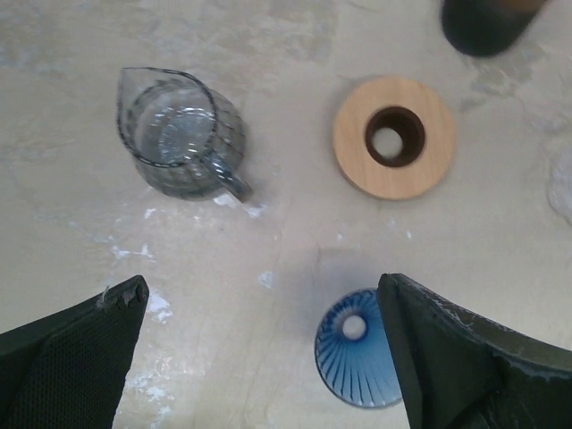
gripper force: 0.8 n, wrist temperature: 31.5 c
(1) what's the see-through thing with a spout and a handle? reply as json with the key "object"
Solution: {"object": "glass jug"}
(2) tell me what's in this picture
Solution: a gripper's two dark fingers reach over a pale, mottled surface with a blue ribbed cone, a round wooden stand with a hole, a clear glass jug and a dark object at the top edge.
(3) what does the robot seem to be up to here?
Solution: it looks like it's setting up to make pour-over coffee.
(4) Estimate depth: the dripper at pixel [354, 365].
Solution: 34.2cm
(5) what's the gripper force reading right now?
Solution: 0.8 n
